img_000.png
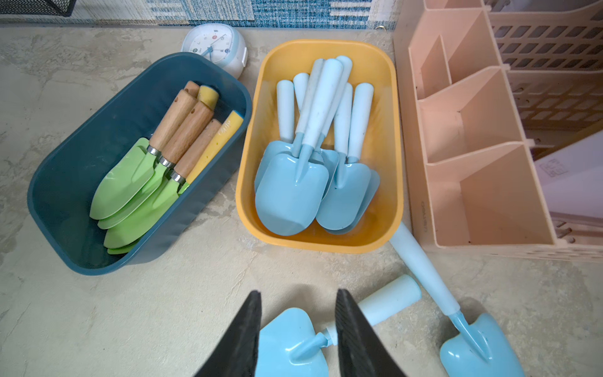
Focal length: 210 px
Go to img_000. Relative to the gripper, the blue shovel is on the right.
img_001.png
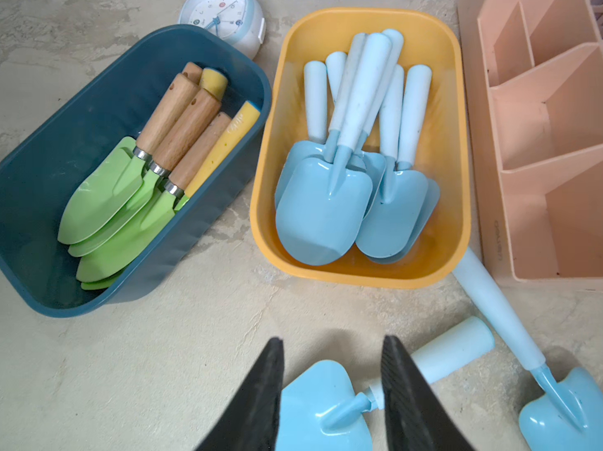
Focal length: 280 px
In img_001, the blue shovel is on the right.
